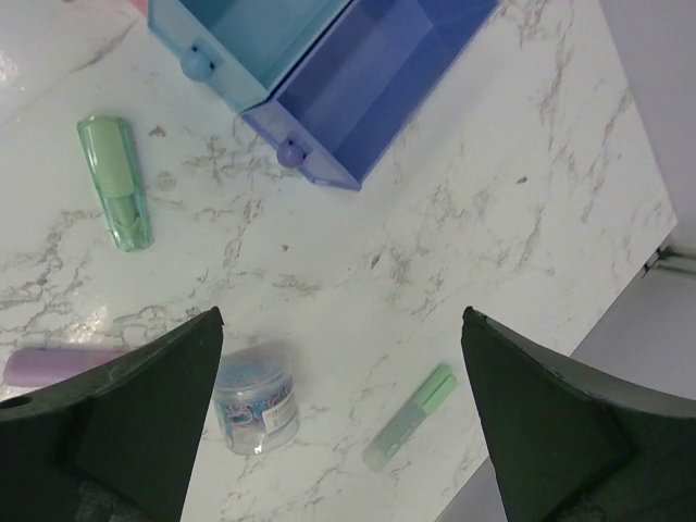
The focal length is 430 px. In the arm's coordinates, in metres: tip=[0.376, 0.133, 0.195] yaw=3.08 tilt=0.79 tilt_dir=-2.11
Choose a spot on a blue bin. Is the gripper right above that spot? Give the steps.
Blue bin: at (332, 119)
Where the gripper would land: (238, 249)
Offset right in the picture ~ 0.074 m
Offset up in the picture ~ 0.096 m
Picture right, in the arm's axes = (cos(yaw), sin(yaw)) = (cos(3.08), sin(3.08)) = (-0.998, 0.062)
Picture up, in the arm's axes = (-sin(yaw), cos(yaw)) = (-0.062, -0.998)
Move = offset right * picture right + offset up * picture up = 0.074 * (-0.998, 0.062) + 0.096 * (-0.062, -0.998) = (-0.080, -0.091) m
New position = tip + move = (0.376, 0.133) + (-0.080, -0.091) = (0.296, 0.042) m
Distance to move = sqrt((-0.080)**2 + (-0.091)**2) = 0.121 m
Lined up (within 0.02 m)? 0.121 >= 0.02, so no
